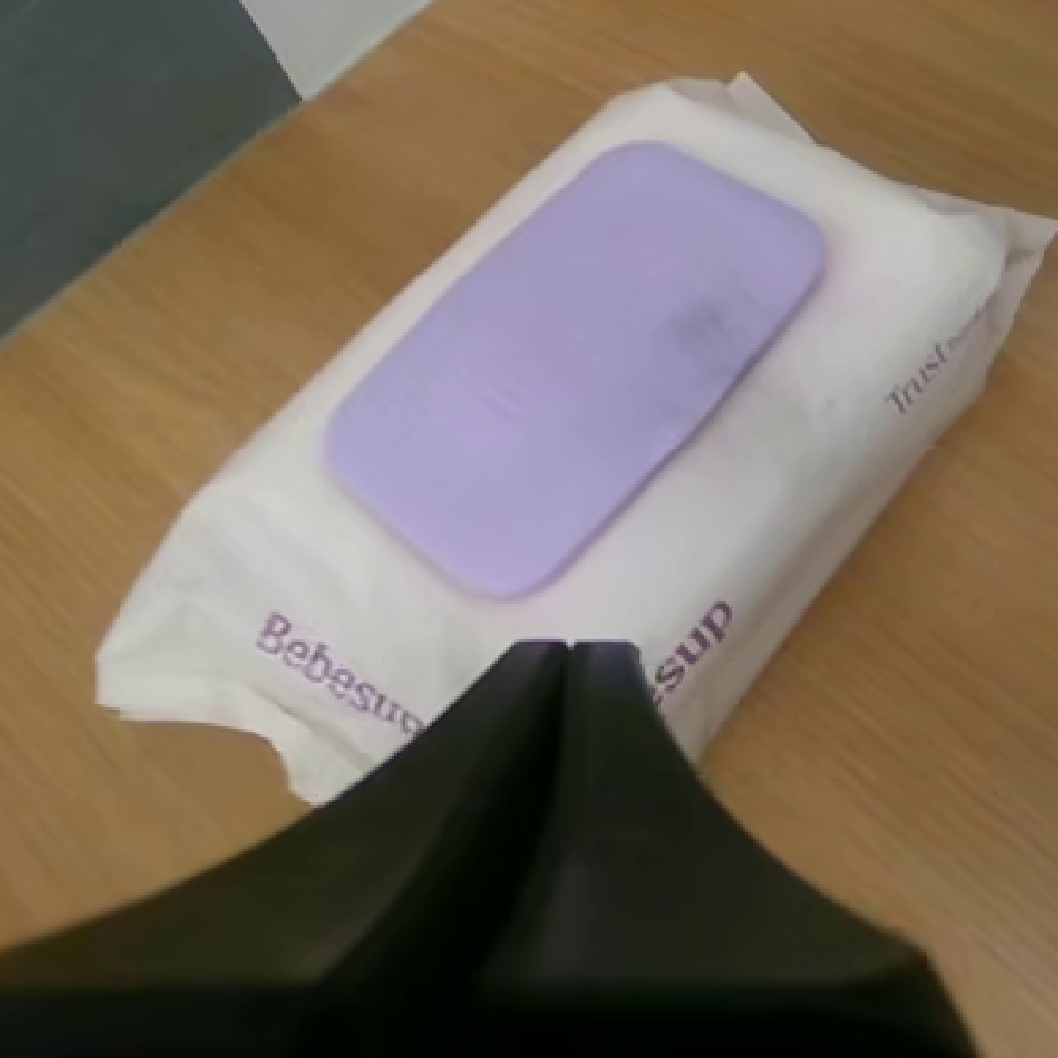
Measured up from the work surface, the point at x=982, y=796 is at 0.0 centimeters.
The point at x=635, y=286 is 7.7 centimeters above the work surface.
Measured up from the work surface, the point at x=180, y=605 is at 5.1 centimeters.
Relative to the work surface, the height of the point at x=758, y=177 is 7.2 centimeters.
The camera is 26.0 centimeters above the work surface.
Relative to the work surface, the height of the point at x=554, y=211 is 7.2 centimeters.
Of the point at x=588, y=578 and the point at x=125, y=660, the point at x=588, y=578 is higher.
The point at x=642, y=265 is 7.6 centimeters above the work surface.
